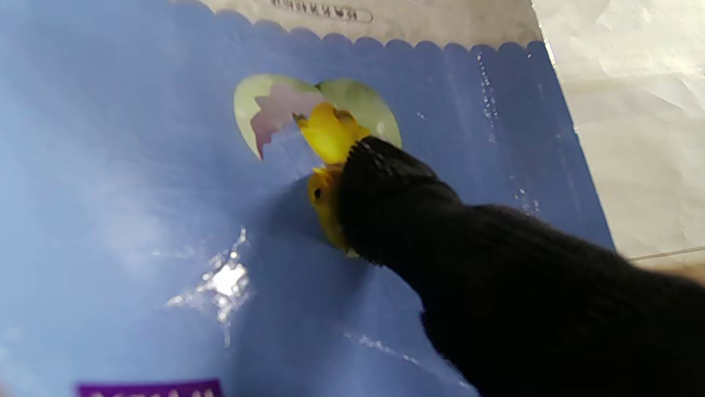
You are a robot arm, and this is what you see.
Q1. Can you measure the spot at x=695, y=4 to the spot at x=646, y=31 (centimetres)? Return JSON.
A1. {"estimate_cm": 9.9}

Q2. Can you measure the spot at x=695, y=9 to the spot at x=605, y=42 (centimetres)? Return JSON.
A2. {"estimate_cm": 16.1}

Q3. Can you measure the spot at x=614, y=113 to the spot at x=683, y=91 (centimetres)? Return JSON.
A3. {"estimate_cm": 10.6}

